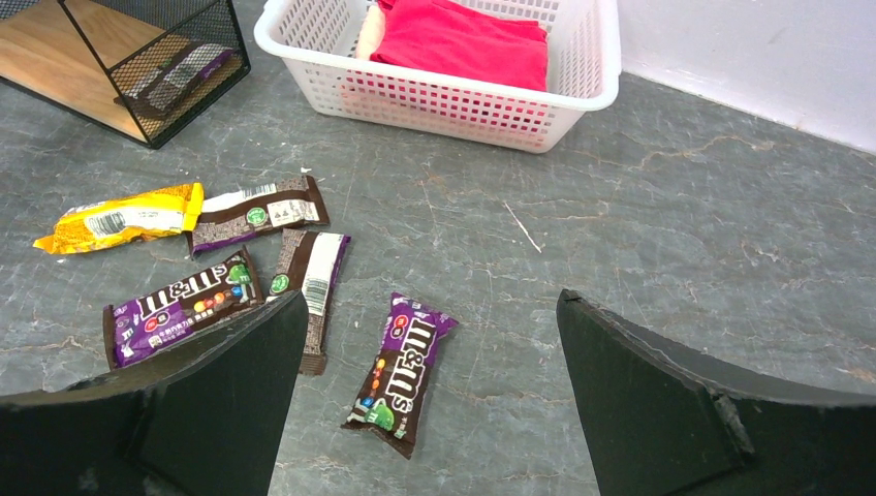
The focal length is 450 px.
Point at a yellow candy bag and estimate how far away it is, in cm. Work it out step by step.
Location: (147, 216)
Edges: (114, 200), (123, 243)
Size in pixels = √((123 − 114)² + (243 − 200)²) = 44 px
True size ≈ 3.8 cm
Depth = focal length × true size / size in pixels = 450 × 3.8 / 44 = 38.9 cm
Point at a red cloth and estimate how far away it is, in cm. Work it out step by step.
Location: (445, 38)
Edges: (385, 26), (546, 55)
Size in pixels = √((546 − 385)² + (55 − 26)²) = 164 px
True size ≈ 19.1 cm
Depth = focal length × true size / size in pixels = 450 × 19.1 / 164 = 52.4 cm
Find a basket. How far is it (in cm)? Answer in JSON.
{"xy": [497, 114], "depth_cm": 43.6}
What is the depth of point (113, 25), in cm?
54.3
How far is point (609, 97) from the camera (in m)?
0.400
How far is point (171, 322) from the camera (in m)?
0.345
